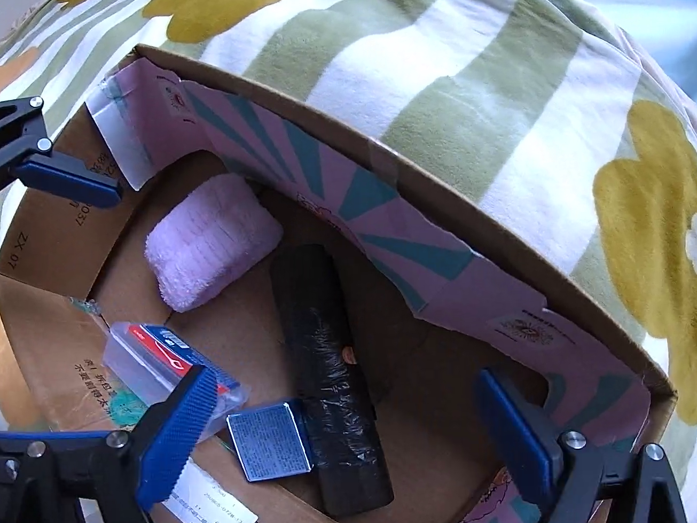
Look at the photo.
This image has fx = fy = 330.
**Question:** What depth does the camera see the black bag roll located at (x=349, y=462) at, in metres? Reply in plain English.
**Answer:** The z-distance from the camera to the black bag roll located at (x=349, y=462) is 0.142 metres.

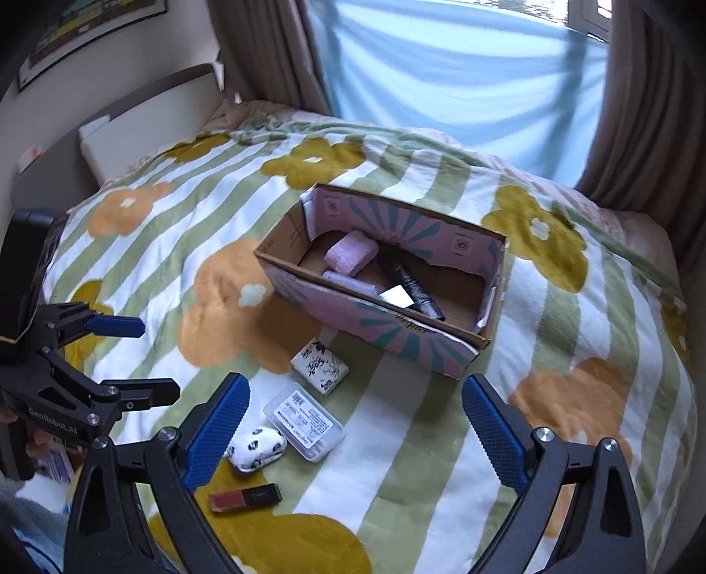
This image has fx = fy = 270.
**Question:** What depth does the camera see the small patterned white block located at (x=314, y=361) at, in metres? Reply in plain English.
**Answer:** The z-distance from the camera to the small patterned white block located at (x=314, y=361) is 0.330 metres.

